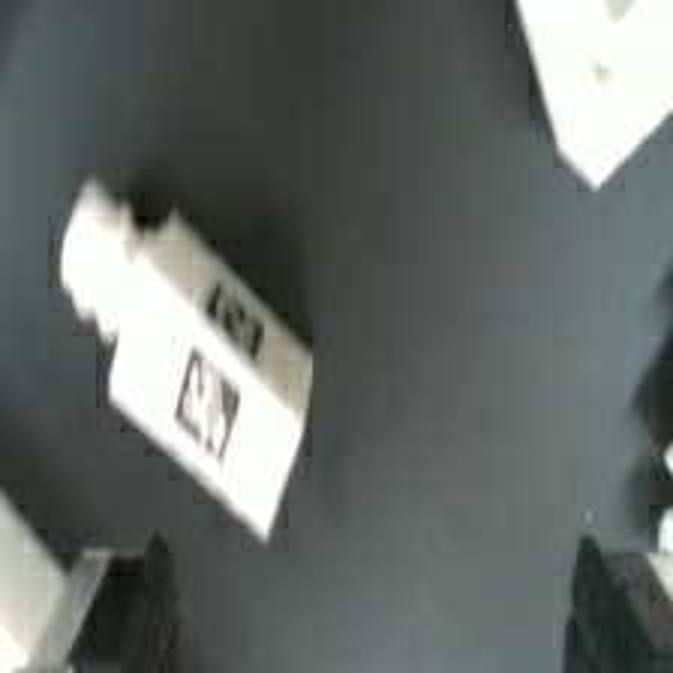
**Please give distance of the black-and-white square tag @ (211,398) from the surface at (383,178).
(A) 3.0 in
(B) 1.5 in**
(A) 3.0 in

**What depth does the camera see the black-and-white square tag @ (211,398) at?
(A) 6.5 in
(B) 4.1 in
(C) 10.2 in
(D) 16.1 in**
(A) 6.5 in

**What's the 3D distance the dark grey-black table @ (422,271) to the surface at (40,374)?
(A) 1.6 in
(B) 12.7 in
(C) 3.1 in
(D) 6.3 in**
(D) 6.3 in

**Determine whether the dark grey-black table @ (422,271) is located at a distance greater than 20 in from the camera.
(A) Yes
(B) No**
(B) No

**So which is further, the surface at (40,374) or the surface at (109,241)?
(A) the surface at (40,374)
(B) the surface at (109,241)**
(A) the surface at (40,374)

